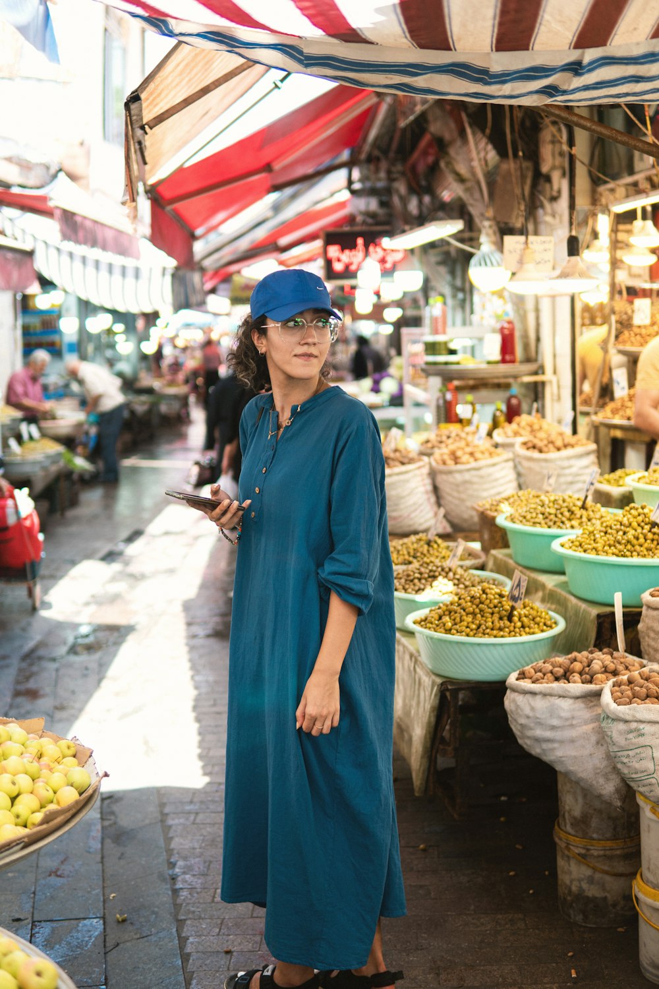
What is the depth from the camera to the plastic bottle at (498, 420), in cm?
742.2
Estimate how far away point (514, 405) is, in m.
7.438
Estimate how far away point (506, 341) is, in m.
7.738
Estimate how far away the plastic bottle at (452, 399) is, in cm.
769.9
